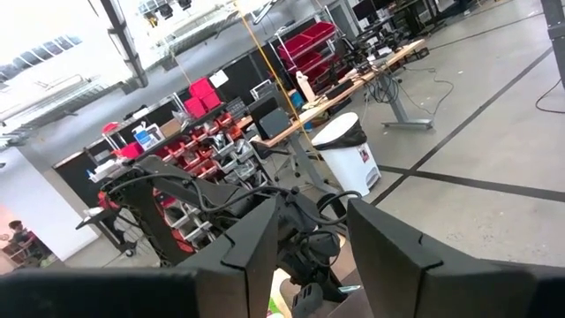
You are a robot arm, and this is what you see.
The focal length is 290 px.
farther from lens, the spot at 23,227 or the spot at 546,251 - The spot at 23,227.
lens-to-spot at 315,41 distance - 16.6 ft.
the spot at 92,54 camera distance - 12.2 ft.
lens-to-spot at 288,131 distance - 7.7 ft.
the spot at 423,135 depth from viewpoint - 9.0 ft.
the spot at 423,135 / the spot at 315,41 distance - 10.1 ft.
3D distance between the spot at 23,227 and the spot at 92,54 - 9.9 ft.
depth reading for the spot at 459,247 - 4.9 ft.
